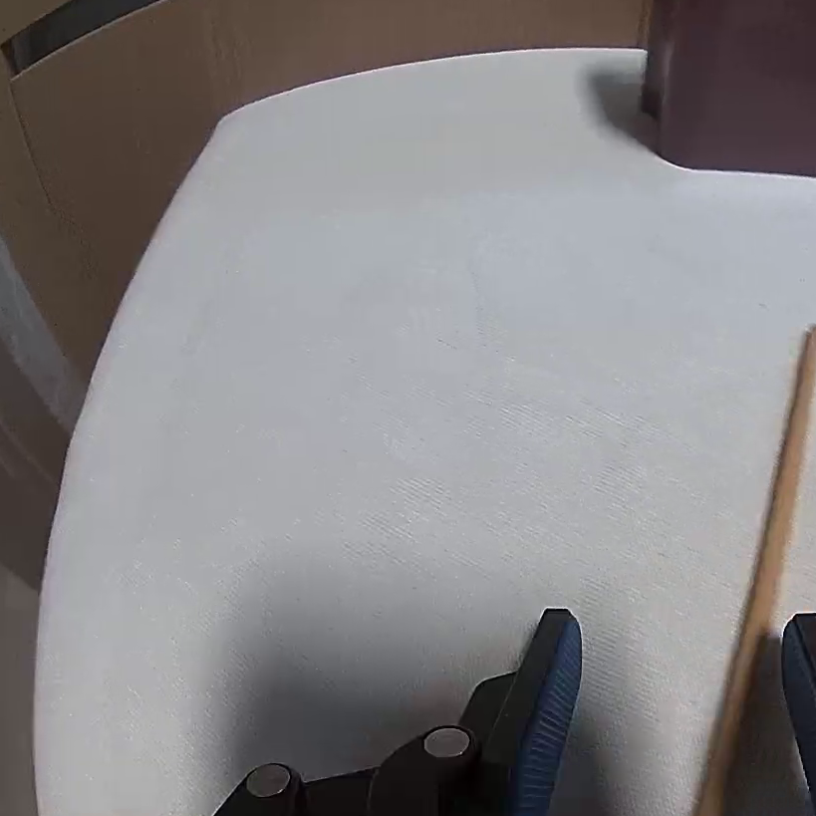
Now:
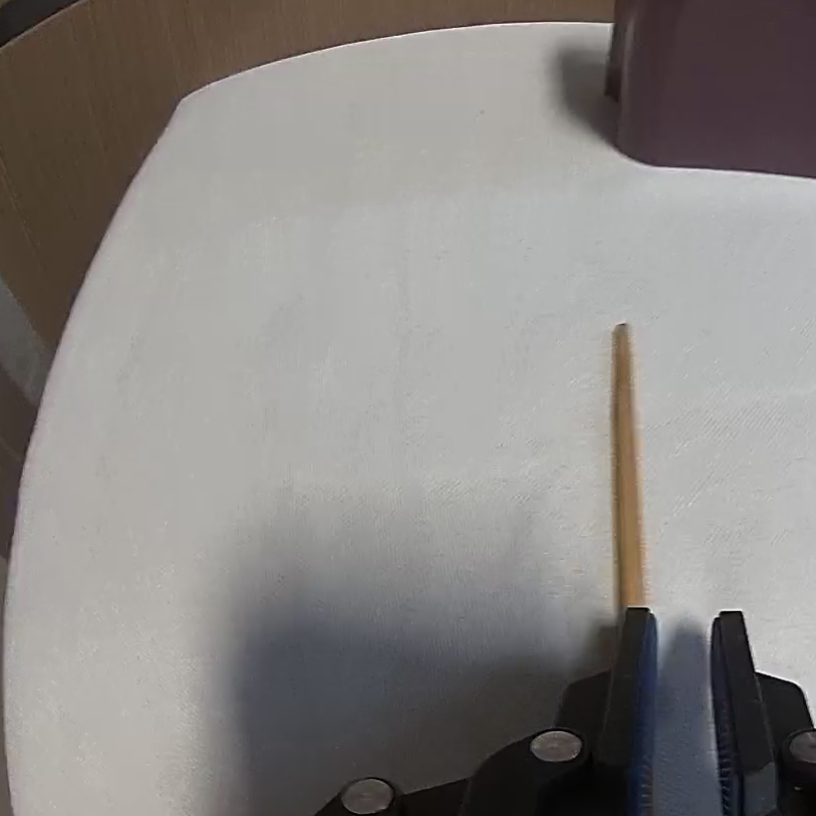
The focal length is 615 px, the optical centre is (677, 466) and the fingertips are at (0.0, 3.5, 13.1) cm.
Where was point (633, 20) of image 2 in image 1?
[674, 34]
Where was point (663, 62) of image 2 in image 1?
[702, 73]
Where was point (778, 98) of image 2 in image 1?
[806, 104]
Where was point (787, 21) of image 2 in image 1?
[814, 31]
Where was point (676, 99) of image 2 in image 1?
[713, 109]
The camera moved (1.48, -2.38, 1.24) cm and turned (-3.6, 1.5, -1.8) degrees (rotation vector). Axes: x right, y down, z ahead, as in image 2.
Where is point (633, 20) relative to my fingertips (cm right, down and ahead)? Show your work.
Same point in image 1: (674, 34)
Lens distortion: large, but it mostly cancels out here
Corrected for the turn = (674, 34) rotated by (3.6, -1.5, 1.8) degrees = (672, -27)
Shift in y = -27 - 20 = -47 px
Pixels from centre = -27 - 466 = -493 px
Depth = (focal length * move down - pixels from centre * move ahead) / shift = (615 * (-2.38) - (-493) * 1.24) / (-47) = (-1463.7 - (-611.32)) / (-47) = -852.38 / (-47) = 18.1 cm
Right of the camera ~ -1.6 cm
Down from the camera ~ -16.3 cm
From the fingertips = (right, down, depth) - fingertips = (-1.6, -16.3, 18.1) - (0.0, 3.5, 13.1) = (-1.6, -19.8, 5.0) cm
If I closed now, would that point be between the fingertips? no
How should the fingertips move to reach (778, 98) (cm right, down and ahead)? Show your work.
Same point in image 1: (806, 104)
Lens distortion: too large to triangulate
Depth by eye ~ 20.6 cm
Right of the camera ~ 3.9 cm
Down from the camera ~ -14.3 cm
From the fingertips = (right, down, depth) - fingertips = (3.9, -14.3, 20.6) - (0.0, 3.5, 13.1) = (3.9, -17.8, 7.5) cm
If I closed now, would that point be between the fingertips? no
